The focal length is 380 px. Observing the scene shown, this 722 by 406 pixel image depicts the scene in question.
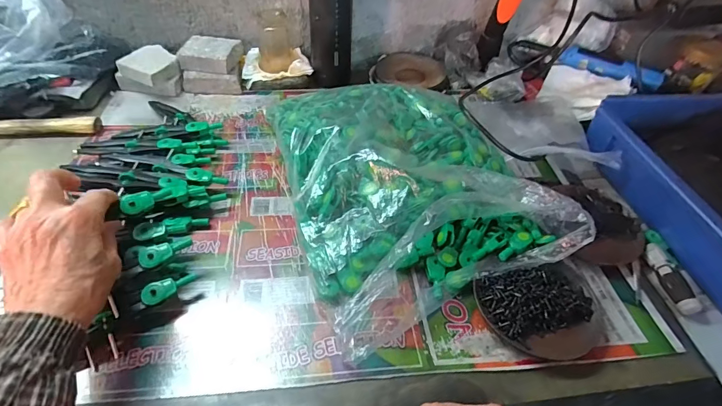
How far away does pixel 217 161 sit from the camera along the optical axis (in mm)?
489

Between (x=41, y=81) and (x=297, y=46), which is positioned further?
(x=297, y=46)

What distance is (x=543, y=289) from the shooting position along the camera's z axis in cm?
35.3

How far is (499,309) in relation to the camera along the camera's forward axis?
346 mm

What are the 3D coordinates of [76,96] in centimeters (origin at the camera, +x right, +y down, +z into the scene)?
(-40.5, -15.2, 53.8)

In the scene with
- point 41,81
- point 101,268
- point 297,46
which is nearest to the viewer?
point 101,268

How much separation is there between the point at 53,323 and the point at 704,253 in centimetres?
56.1

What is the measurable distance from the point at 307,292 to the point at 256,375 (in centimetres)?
8.4

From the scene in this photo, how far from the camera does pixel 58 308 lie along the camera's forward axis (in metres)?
0.24

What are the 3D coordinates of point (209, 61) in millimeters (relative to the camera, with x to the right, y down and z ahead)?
(-235, -220, 586)

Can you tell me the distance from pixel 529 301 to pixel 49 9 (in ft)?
2.38

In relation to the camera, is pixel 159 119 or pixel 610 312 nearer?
pixel 610 312

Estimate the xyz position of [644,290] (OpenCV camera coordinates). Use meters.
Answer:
(0.295, 0.091, 0.393)

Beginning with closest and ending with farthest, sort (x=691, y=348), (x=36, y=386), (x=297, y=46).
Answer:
(x=36, y=386) → (x=691, y=348) → (x=297, y=46)

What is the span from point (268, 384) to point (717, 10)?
1119mm

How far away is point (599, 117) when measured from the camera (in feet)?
1.69

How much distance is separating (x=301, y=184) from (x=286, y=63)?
32.1cm

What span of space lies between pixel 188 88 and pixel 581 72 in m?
0.68

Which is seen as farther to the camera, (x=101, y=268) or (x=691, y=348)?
(x=691, y=348)

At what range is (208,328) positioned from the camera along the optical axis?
337 millimetres

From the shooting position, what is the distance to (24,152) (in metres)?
0.48

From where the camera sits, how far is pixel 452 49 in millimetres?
687

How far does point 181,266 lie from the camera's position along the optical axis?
1.223 feet
